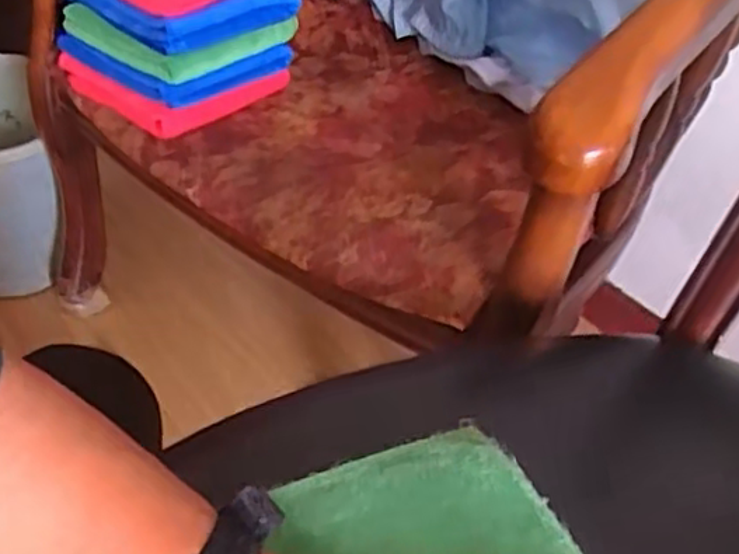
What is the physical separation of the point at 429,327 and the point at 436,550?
29.6 cm

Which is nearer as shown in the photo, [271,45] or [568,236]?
[568,236]

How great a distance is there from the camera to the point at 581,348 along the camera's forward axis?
1.924ft

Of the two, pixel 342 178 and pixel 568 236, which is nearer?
pixel 568 236

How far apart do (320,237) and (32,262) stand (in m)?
0.675

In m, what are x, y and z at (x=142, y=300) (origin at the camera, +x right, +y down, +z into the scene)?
(-0.361, 0.038, 1.291)

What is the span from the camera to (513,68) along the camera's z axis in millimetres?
888

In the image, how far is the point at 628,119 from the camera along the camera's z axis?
50.2 centimetres

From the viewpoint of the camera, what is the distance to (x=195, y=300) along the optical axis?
4.259ft

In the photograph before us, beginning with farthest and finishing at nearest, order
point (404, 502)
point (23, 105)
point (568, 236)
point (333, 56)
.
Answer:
point (23, 105) > point (333, 56) > point (568, 236) > point (404, 502)

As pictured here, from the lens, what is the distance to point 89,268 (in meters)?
1.153

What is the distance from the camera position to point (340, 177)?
771mm

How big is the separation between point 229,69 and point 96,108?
0.493ft

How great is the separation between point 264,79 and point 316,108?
6.2 cm

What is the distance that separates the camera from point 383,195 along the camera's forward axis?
2.484ft

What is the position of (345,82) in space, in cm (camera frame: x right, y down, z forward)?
(-3.0, -21.5, 93.5)

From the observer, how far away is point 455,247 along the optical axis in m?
0.688

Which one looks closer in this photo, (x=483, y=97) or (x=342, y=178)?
(x=342, y=178)

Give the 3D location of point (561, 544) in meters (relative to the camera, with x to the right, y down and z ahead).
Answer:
(0.090, 0.130, 0.425)

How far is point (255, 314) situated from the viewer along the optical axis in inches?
51.52

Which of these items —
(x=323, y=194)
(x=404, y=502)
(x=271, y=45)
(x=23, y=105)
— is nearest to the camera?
(x=404, y=502)

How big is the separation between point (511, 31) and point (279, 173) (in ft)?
0.912

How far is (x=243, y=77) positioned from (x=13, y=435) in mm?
590
